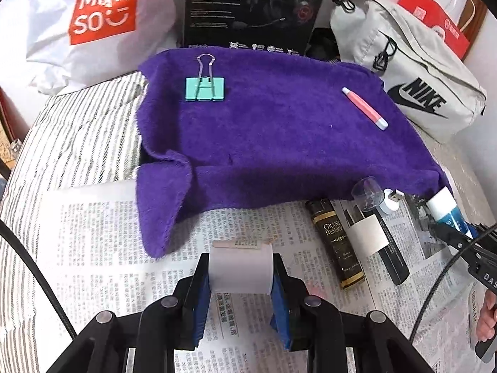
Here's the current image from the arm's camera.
> width of the white paper roll at (240, 266) (m)? Leave out the unit.
0.031
> Checking: how far is the purple towel at (284, 137) from my camera right now (m)? Leave out the unit.
0.207
> Distance between the newspaper at (240, 372) and the purple towel at (284, 137) please
Measure in m. Leave out the unit.
0.204
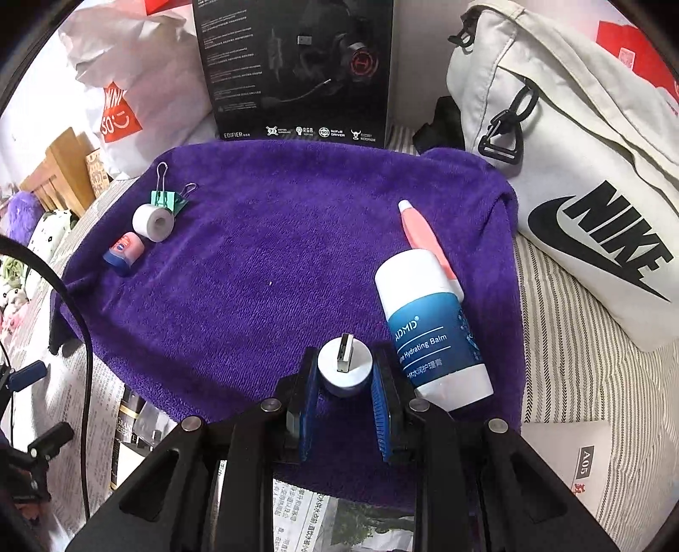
> width of the balm tube at (439, 355) (m)? Leave out the unit.
0.032
> Checking: how far is the purple towel at (265, 269) from my camera right now (m)? Leave out the unit.
0.159
> Distance between the balm tube at (439, 355) and the purple towel at (265, 269) please
Measure in m. Leave out the unit.
0.115
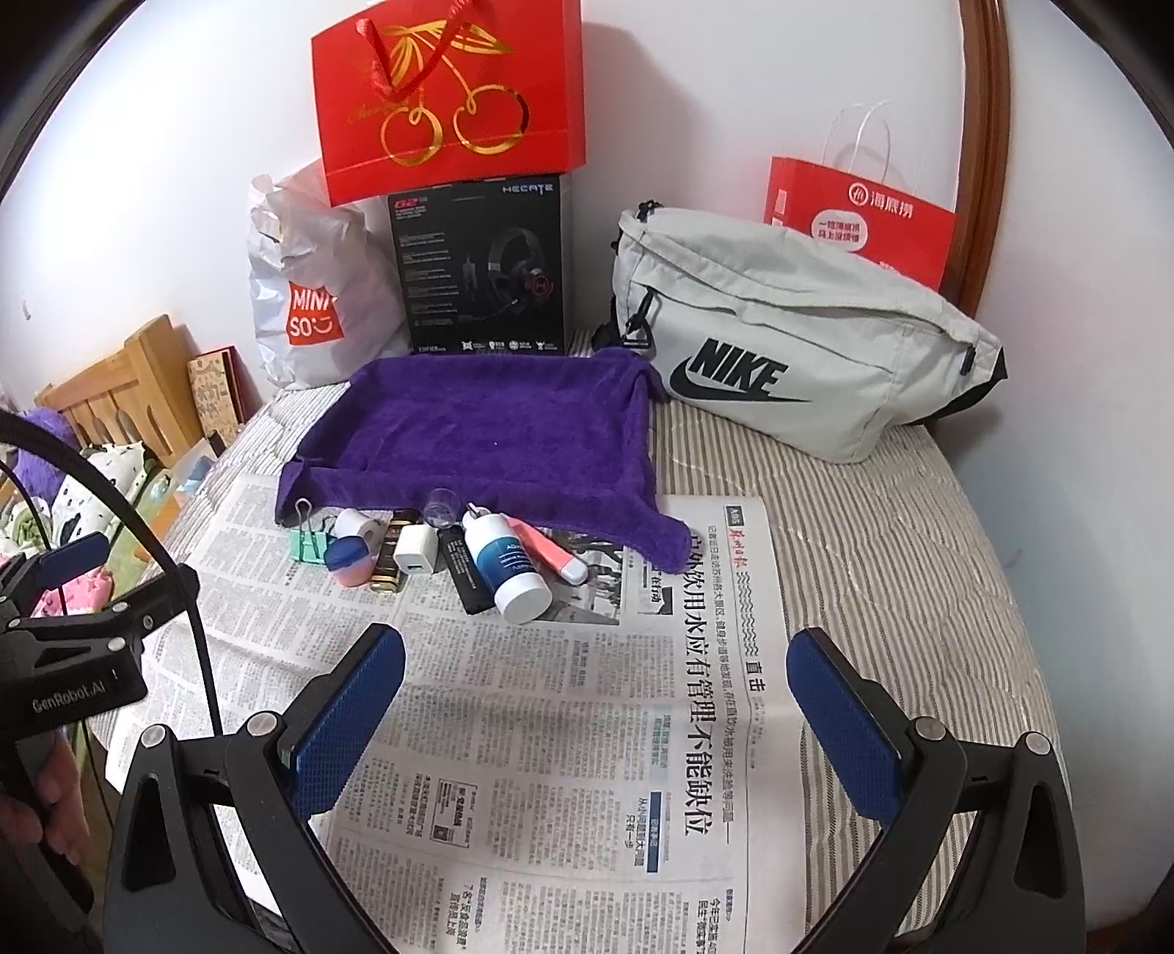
> width of the bottle at (507, 571) (m)? Leave out the unit.
0.035
> Checking: how far is the bottle at (507, 571) from my camera right now (m)? Leave out the unit.
0.282
> Distance between the red paper bag at (882, 223) and the bottle at (507, 571) please
Measure in m. Leave out the unit.
0.536
